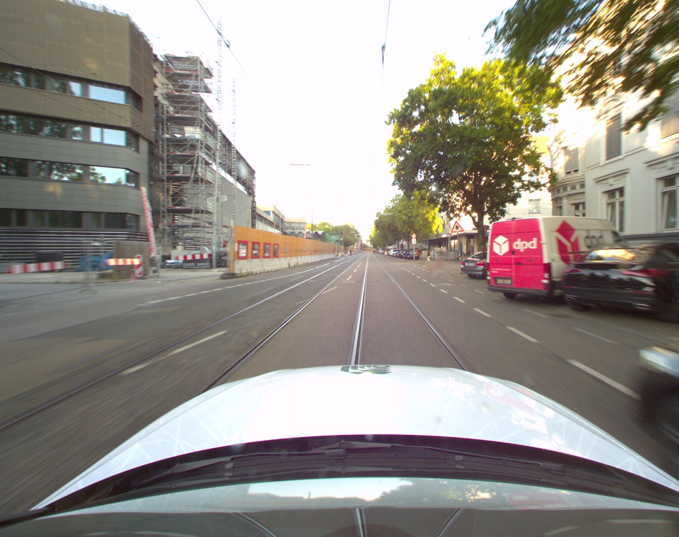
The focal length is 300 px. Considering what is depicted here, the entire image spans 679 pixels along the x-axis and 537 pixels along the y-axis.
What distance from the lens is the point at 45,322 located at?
292 inches

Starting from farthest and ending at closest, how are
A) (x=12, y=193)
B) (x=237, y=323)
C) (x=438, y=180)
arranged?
1. (x=12, y=193)
2. (x=438, y=180)
3. (x=237, y=323)

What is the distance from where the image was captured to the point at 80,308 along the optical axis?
9093 mm

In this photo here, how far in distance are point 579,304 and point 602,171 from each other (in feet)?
37.3

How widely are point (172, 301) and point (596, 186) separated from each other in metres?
19.7

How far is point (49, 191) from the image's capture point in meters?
22.9

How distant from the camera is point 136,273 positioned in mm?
17028

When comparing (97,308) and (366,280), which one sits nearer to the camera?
(97,308)

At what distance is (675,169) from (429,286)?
33.8 ft

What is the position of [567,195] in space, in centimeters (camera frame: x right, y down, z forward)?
(1378, -430, 1705)

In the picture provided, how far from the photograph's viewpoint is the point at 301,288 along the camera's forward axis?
1189cm

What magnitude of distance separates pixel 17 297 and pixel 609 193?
82.7ft

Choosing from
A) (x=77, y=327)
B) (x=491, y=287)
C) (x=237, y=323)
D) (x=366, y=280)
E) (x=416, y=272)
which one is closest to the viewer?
(x=237, y=323)

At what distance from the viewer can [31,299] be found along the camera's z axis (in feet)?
36.0

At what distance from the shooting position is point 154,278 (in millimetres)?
16926

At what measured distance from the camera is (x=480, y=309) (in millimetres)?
7641

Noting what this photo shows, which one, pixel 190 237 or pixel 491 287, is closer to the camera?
pixel 491 287

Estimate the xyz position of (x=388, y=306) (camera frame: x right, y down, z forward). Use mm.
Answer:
(1315, 972, 7955)

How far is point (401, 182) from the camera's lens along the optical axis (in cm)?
1584

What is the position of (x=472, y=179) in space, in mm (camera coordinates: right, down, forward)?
(7738, -5106, 16746)

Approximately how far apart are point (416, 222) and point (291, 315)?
33.1m

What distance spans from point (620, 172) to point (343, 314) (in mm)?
15234

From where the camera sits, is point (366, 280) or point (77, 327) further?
point (366, 280)
